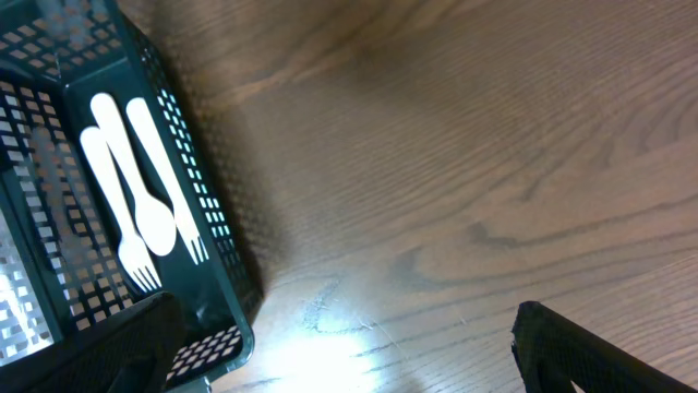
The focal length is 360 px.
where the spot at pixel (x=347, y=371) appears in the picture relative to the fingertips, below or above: below
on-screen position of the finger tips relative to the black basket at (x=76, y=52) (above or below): below
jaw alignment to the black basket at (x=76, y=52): left 23.1 centimeters / up 5.7 centimeters
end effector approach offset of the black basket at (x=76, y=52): 24.8 centimeters
